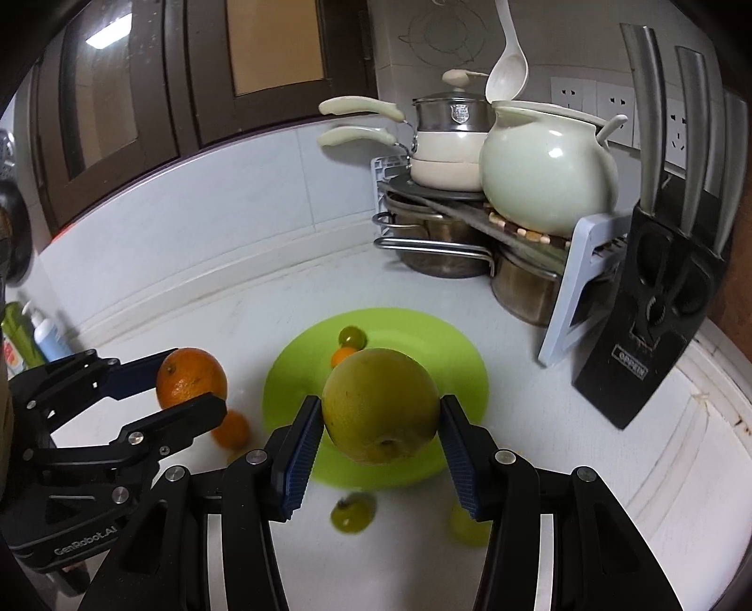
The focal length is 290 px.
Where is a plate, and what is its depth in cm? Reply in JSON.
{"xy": [451, 348], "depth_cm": 29.9}
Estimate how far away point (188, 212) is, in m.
0.39
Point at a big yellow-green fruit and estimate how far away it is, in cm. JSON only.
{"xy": [381, 411], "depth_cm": 9.8}
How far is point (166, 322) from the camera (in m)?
0.42
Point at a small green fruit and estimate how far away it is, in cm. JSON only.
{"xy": [353, 515], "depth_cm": 17.2}
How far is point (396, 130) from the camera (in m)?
0.45
